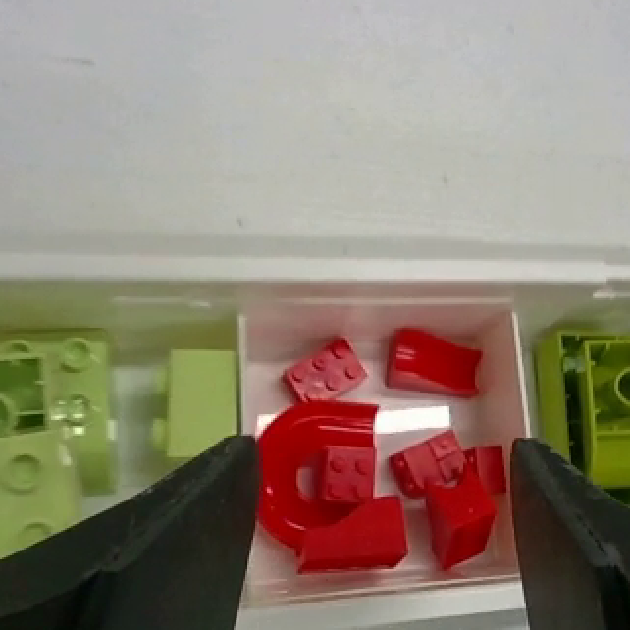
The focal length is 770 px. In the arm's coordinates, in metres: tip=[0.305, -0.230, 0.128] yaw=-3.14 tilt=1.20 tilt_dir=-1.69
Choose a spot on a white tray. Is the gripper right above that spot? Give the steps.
White tray: pixel (269, 309)
Going straight down, the gripper lands at: (319, 509)
Offset right in the image ≈ -0.020 m
Offset up in the image ≈ 0.055 m
Image right, in the arm's axes = (cos(yaw), sin(yaw)) = (cos(-3.14), sin(-3.14)) = (-1.000, -0.002)
Image up, in the arm's axes = (-sin(yaw), cos(yaw)) = (0.002, -1.000)
Move = offset right * image right + offset up * image up = -0.020 * (-1.000, -0.002) + 0.055 * (0.002, -1.000) = (0.020, -0.055) m
New position = tip + move = (0.305, -0.230) + (0.020, -0.055) = (0.325, -0.285) m
Distance to move = sqrt(0.020^2 + (-0.055)^2) = 0.059 m
Lined up (within 0.02 m)? 0.059 >= 0.02, so no
